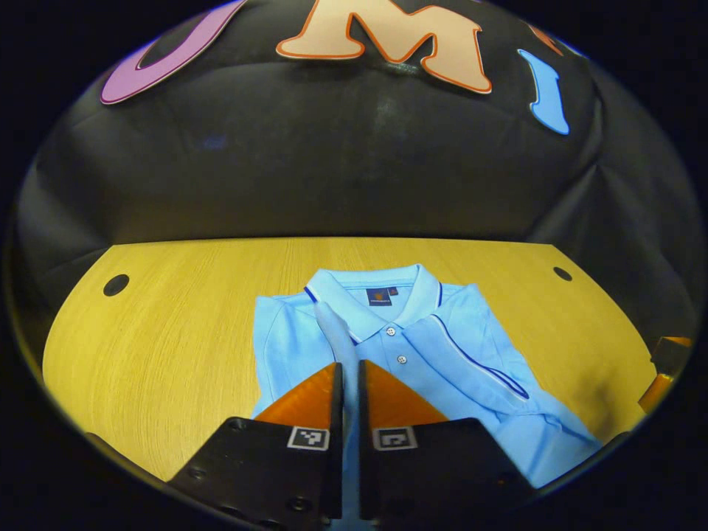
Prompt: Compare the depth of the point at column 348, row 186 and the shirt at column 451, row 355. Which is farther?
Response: The point at column 348, row 186

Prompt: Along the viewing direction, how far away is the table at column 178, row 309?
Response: 20.3 cm

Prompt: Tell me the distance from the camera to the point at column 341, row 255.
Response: 32.5 cm

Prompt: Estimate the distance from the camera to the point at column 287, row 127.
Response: 24.6 cm

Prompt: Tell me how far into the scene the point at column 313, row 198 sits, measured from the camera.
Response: 32.7 cm

